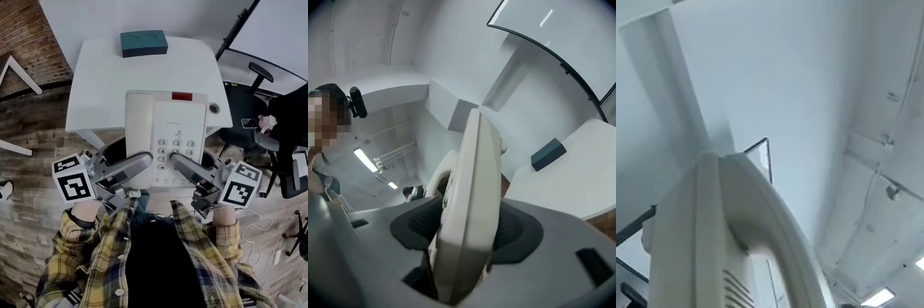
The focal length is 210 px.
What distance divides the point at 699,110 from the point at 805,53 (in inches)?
29.63

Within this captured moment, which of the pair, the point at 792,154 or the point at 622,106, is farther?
the point at 792,154

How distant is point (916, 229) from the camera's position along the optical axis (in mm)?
2275

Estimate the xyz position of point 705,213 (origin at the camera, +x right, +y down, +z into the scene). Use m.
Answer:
(-0.032, 0.029, 0.099)

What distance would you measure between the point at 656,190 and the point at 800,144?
1084 mm

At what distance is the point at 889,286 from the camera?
308.3cm

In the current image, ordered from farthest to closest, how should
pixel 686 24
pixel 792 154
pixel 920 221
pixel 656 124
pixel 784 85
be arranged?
pixel 920 221, pixel 792 154, pixel 784 85, pixel 656 124, pixel 686 24

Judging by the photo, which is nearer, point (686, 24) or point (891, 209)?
point (686, 24)

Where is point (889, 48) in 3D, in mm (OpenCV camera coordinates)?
(959, -889, 1632)

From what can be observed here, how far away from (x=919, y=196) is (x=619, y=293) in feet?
9.416

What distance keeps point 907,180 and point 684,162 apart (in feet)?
7.170

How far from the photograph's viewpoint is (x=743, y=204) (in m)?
0.102

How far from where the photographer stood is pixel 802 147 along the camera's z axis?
170.6cm

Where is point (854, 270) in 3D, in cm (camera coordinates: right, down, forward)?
(168.8, 216.1, 356.1)

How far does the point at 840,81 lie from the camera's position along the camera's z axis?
170.6cm

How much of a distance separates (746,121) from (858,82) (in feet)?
4.390

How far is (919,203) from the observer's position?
2115 mm

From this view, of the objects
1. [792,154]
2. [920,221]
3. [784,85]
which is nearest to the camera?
[784,85]

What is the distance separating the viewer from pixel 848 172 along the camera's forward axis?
8.364 ft

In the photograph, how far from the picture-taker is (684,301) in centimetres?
7.7

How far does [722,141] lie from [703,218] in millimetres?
981

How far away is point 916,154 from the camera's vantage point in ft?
6.306

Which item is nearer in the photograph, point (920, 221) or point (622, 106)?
point (622, 106)
